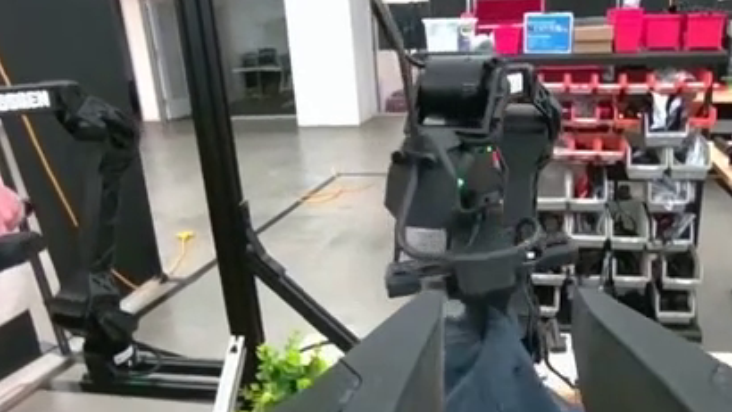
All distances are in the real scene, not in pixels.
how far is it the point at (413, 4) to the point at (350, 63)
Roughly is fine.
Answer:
0.9 m
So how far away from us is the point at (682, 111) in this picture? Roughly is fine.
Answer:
2.1 m
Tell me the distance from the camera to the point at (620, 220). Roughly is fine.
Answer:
2.4 m
